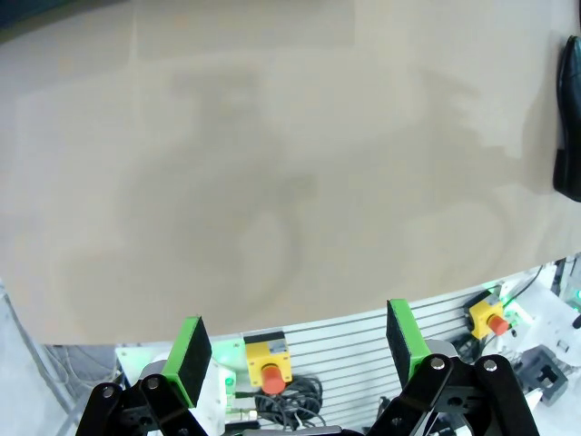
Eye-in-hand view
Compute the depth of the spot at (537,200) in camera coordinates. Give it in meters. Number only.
0.433
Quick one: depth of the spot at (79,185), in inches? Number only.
11.6
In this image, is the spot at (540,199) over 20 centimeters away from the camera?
yes
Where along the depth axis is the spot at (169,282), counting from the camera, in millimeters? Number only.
353
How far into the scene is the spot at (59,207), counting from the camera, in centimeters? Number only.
29.7
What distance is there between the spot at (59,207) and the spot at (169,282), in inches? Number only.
6.0
